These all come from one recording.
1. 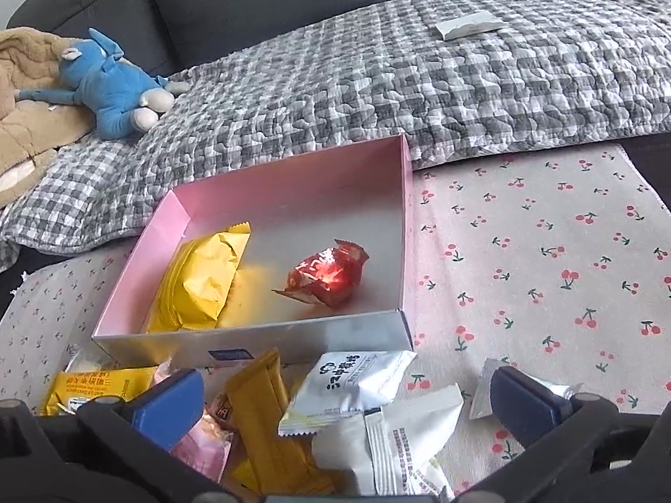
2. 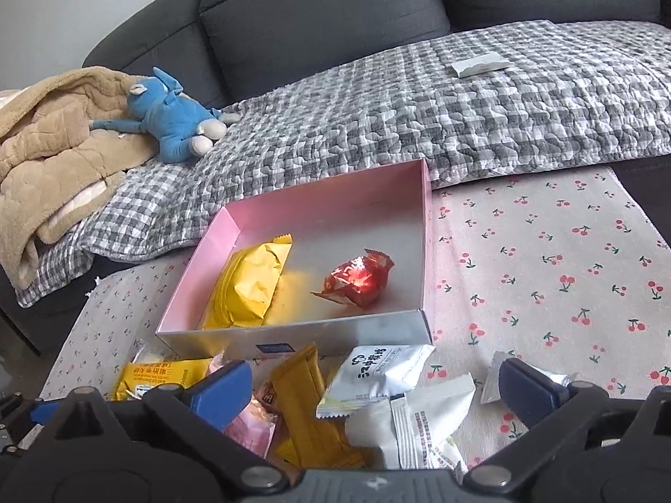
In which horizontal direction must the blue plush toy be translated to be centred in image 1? Right
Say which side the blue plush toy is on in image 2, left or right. Left
